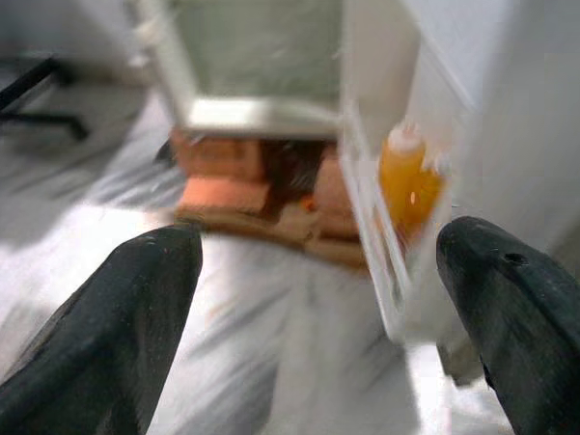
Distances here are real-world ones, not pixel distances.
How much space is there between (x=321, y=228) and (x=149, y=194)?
19.01 inches

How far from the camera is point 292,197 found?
94.8 centimetres

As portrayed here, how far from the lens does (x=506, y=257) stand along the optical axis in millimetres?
75

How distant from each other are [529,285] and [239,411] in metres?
0.727

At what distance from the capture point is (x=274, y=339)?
2.534 ft

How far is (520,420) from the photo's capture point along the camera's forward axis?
0.230 feet

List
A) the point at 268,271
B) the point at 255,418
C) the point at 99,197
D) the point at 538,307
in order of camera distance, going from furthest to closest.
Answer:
the point at 99,197 → the point at 268,271 → the point at 255,418 → the point at 538,307

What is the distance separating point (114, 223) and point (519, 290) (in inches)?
40.42

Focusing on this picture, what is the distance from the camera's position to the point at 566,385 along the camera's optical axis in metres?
0.058

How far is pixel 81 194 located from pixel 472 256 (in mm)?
1138

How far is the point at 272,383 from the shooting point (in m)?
0.722

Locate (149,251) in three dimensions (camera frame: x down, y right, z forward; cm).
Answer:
(0.7, -2.7, 7.6)

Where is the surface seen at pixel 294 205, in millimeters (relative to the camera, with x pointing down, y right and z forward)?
(-27, 12, 932)

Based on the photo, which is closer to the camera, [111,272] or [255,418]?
[111,272]

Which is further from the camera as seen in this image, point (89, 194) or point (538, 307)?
point (89, 194)

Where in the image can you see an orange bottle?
(408, 183)

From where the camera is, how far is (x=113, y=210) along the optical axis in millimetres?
1003

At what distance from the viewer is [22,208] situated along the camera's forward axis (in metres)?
1.040
